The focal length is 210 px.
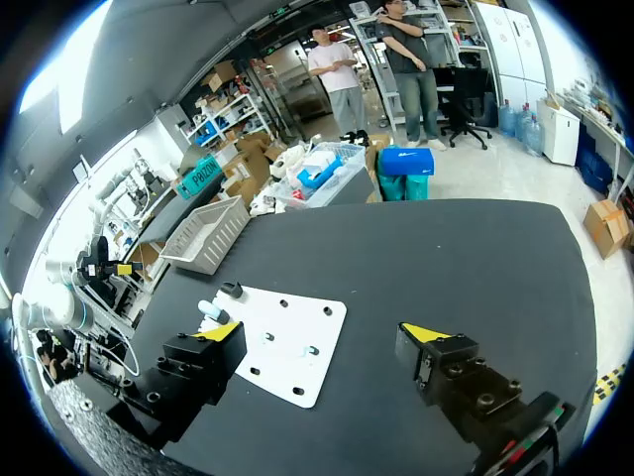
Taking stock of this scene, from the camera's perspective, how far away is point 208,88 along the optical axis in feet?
10.103

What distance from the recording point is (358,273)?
0.328m

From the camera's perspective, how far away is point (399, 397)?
7.25 inches

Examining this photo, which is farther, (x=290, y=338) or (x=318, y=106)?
(x=318, y=106)

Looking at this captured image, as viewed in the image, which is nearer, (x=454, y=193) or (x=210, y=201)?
(x=454, y=193)

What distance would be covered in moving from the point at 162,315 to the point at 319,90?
5.704m

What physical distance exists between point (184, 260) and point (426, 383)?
0.562 meters

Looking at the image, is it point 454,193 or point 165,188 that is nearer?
point 454,193

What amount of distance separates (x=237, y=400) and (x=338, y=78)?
2.140m

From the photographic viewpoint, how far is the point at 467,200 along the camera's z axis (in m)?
0.323

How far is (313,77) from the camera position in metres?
3.987

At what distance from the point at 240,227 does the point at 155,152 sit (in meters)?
4.983

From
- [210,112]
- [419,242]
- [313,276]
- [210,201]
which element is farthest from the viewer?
[210,112]

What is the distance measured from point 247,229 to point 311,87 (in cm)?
550.1

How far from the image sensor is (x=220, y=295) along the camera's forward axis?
419 millimetres

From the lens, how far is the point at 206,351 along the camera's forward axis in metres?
0.065

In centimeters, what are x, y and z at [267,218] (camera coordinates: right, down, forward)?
(-14.9, -8.5, 56.6)

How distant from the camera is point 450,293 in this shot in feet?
0.789

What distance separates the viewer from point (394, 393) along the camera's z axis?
0.190 m

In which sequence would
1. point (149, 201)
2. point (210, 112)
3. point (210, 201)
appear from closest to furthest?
point (149, 201) → point (210, 201) → point (210, 112)

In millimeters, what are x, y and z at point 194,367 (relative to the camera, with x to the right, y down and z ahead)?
(-47, 44, 58)

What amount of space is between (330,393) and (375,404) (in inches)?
2.37

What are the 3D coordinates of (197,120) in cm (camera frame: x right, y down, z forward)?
(-275.3, -286.1, 339.6)
